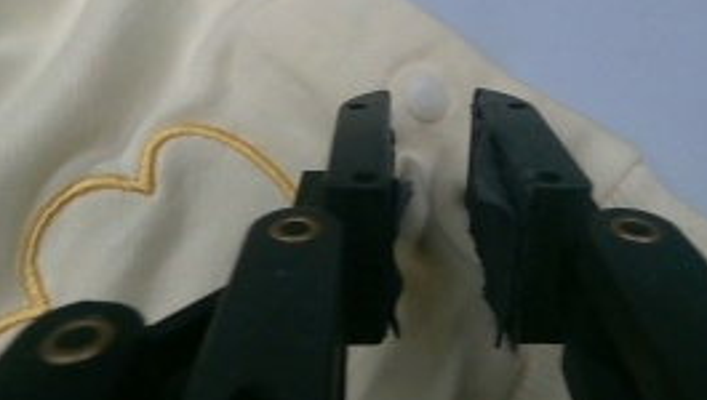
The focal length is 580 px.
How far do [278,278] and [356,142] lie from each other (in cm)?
2.9

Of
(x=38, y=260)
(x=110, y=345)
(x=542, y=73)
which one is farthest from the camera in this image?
(x=542, y=73)

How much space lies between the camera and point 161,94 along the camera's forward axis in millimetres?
119

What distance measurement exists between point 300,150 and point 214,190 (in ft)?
0.06

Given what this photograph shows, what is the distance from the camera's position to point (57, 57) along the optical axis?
123 mm

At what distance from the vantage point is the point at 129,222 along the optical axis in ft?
0.35

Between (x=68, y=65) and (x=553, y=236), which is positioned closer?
(x=553, y=236)

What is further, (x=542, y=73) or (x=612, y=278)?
(x=542, y=73)

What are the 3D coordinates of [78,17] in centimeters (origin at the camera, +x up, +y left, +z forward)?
(4.1, 6.1, 12.9)

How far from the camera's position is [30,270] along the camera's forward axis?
0.11 m

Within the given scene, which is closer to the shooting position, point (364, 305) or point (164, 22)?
point (364, 305)

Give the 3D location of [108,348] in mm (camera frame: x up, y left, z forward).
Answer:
(-15, 25, 61)

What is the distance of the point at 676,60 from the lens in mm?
125

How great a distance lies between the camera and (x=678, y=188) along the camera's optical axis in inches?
4.41

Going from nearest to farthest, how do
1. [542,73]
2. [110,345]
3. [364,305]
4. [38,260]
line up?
1. [110,345]
2. [364,305]
3. [38,260]
4. [542,73]

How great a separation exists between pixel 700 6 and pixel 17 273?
156mm

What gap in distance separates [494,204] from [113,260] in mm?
67

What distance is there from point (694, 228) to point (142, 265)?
103mm

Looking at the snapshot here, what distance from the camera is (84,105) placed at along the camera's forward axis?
4.57 inches

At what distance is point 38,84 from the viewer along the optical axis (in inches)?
4.72

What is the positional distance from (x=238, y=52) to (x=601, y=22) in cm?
8.5

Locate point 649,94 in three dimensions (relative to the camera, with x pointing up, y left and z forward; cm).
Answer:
(2.3, -6.5, 12.2)

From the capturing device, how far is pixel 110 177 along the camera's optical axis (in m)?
0.11
